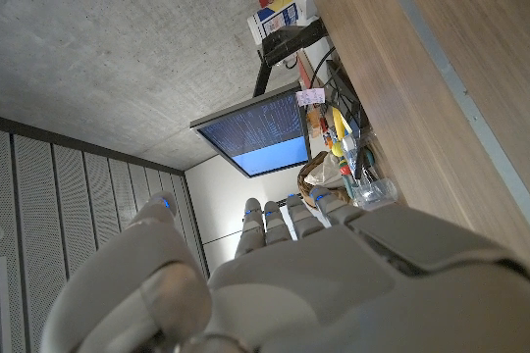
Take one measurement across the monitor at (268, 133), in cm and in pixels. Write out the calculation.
Physical span ≈ 36.2 cm
Edge pixels: (218, 152), (305, 120)
Span in pixels = sqrt((305 - 218)^2 + (152 - 120)^2) = 93 px
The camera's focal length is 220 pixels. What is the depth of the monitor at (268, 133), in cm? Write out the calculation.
Distance from the camera = focal length * physical span / span in pixels = 220 * 36.2 / 93 = 85.6 cm
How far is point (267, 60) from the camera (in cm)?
64.5
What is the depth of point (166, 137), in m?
1.885
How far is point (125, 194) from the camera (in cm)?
177.0
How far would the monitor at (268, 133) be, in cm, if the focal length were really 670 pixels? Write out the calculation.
Distance from the camera = focal length * physical span / span in pixels = 670 * 36.2 / 93 = 260.8 cm
